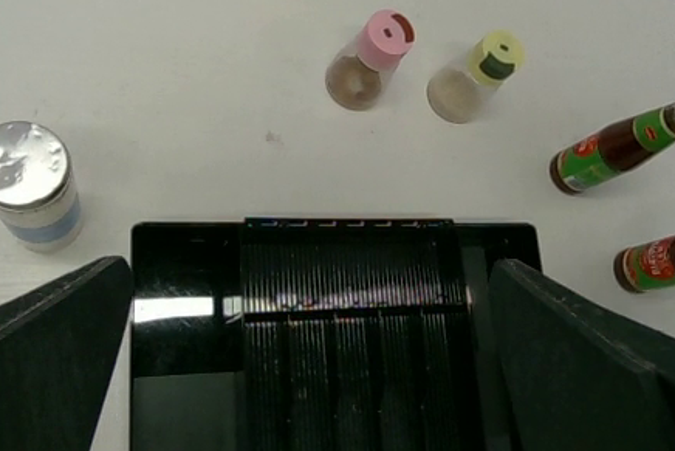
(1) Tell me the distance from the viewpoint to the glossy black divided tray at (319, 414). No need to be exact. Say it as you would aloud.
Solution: Fifty-three centimetres.
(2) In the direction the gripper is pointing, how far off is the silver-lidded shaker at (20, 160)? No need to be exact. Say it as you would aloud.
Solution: Eighteen centimetres.
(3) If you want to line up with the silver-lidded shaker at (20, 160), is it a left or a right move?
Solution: Left.
